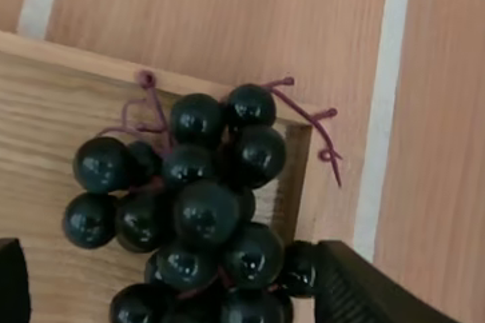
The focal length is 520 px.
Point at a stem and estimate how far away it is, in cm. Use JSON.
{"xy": [146, 79], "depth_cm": 20.3}
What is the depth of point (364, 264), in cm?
10.0
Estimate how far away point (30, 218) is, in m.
0.206
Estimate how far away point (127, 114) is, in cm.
21.7
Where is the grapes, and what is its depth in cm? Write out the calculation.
Location: (206, 211)
Edges: (182, 236), (231, 190)
Apparent size = sqrt((231 - 182)**2 + (236 - 190)**2) = 67 px
Real size ~ 2.1 cm
Depth = focal length * real size / apparent size = 520 * 2.1 / 67 = 16.3 cm
